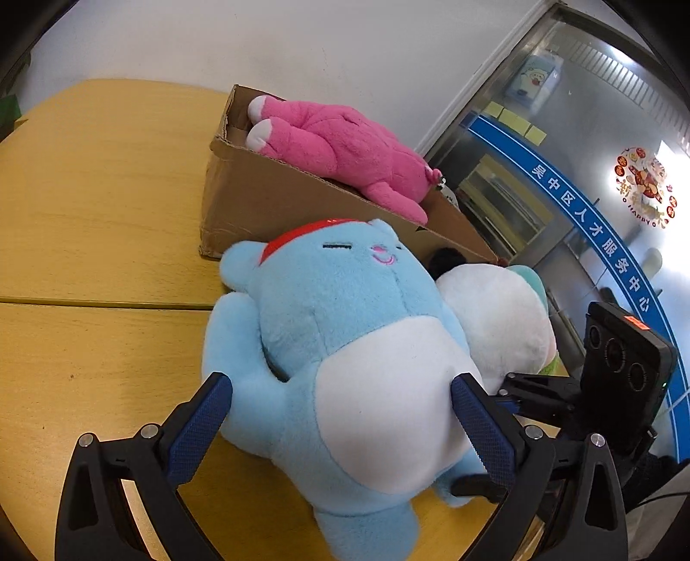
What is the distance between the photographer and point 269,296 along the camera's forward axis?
128 millimetres

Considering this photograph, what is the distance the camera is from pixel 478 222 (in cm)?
97.3

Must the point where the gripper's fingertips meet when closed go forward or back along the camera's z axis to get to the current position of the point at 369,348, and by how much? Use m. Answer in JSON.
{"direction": "back", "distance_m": 0.024}

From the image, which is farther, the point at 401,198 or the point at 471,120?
the point at 471,120

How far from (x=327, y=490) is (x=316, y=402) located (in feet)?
0.134

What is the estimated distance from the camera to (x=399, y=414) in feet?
0.302

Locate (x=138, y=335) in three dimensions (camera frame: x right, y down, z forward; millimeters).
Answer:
(-118, 24, 120)

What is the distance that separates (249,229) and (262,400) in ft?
0.410

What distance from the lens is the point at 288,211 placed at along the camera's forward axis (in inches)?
7.09

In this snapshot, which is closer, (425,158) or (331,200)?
(331,200)

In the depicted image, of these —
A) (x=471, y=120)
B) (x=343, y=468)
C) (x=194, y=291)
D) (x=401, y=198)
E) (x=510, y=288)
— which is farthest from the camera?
(x=471, y=120)

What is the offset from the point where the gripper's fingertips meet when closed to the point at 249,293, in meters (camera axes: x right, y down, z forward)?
(-0.052, -0.035, 0.014)

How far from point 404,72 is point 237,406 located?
1106 millimetres

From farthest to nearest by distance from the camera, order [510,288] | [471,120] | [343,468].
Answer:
[471,120] > [510,288] > [343,468]

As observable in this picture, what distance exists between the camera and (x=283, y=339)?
11.7cm

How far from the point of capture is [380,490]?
8.6 centimetres

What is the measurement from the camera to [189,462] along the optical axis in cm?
6.1

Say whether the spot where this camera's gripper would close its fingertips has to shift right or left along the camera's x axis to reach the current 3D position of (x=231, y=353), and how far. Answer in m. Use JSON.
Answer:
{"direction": "left", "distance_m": 0.051}

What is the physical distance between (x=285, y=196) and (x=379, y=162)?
28.3 cm

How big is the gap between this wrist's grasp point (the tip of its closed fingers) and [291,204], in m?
0.113

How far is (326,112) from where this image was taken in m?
0.347

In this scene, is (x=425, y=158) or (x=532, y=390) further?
(x=425, y=158)

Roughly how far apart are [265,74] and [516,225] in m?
1.037

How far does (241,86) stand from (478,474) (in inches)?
21.76

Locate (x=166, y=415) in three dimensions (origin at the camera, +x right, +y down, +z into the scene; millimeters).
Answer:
(-91, 63, 105)

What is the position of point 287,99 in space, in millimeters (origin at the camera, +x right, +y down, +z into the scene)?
(-177, -641, 689)

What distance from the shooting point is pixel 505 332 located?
195mm
